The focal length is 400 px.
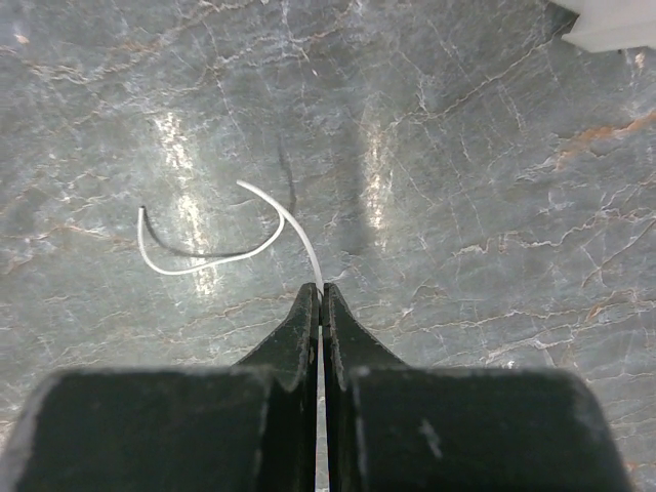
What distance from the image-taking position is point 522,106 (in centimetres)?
16.2

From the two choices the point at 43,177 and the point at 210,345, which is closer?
the point at 43,177

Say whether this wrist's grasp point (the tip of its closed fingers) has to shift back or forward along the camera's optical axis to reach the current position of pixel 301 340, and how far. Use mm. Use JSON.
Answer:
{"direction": "back", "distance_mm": 56}

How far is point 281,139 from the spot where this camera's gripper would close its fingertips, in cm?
6.7

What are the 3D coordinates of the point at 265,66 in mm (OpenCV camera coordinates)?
(-23, -70, 155)

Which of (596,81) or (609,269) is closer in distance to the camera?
(596,81)

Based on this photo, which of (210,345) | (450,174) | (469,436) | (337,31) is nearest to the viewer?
(469,436)

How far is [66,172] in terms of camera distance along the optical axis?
17.0 centimetres

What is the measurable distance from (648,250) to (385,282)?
0.410 ft

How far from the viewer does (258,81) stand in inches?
6.20

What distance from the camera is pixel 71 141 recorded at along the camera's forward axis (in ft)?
0.542

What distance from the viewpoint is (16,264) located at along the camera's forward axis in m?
0.186

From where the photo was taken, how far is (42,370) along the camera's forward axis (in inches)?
8.25

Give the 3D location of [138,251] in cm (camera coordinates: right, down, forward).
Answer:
(-8.7, 0.2, 18.4)

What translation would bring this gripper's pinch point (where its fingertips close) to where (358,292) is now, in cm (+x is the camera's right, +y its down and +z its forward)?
(1.8, 0.4, 4.5)

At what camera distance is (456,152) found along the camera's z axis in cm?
16.9

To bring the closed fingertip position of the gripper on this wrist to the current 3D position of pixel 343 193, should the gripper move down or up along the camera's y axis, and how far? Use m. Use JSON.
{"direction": "up", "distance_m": 0.042}

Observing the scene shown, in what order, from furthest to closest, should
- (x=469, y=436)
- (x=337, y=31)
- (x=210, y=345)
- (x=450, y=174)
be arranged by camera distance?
(x=210, y=345) > (x=450, y=174) > (x=337, y=31) > (x=469, y=436)

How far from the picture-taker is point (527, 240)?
0.606 ft

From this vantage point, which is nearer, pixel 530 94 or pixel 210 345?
pixel 530 94

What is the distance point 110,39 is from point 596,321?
255 millimetres

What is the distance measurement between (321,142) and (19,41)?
0.395 ft

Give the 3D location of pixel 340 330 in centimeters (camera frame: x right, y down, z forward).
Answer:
(0.4, 2.1, 10.0)

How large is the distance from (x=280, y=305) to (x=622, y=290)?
16.9 cm

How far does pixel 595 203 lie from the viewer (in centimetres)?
17.8

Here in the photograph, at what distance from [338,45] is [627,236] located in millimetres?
157

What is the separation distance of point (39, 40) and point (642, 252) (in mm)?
274
